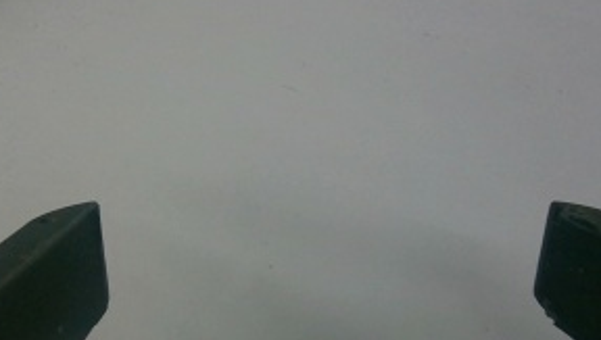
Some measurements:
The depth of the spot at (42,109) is 20.1 cm.
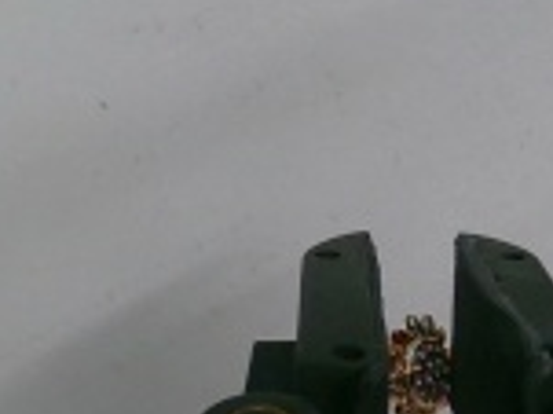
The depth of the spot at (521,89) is 18.4 cm.
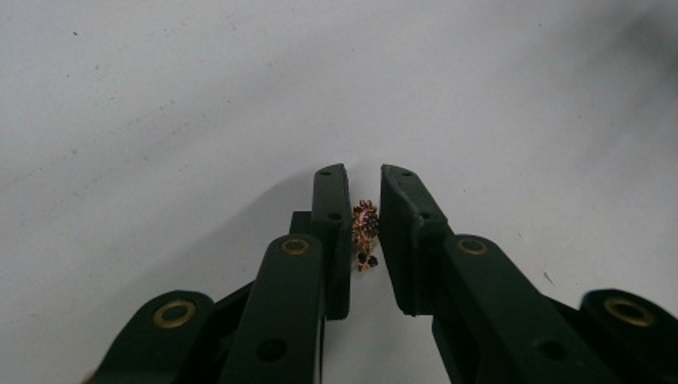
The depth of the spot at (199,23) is 11.8 cm.
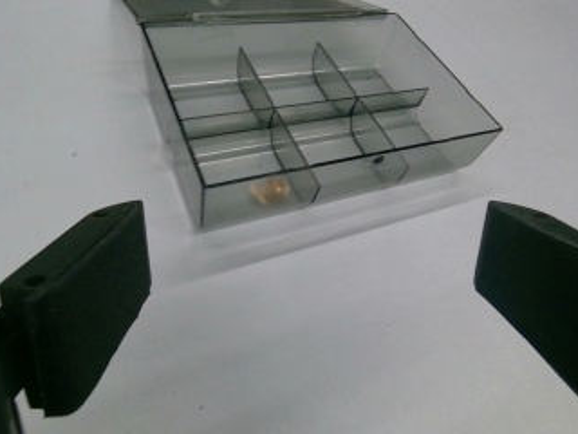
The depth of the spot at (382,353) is 18.5 cm.
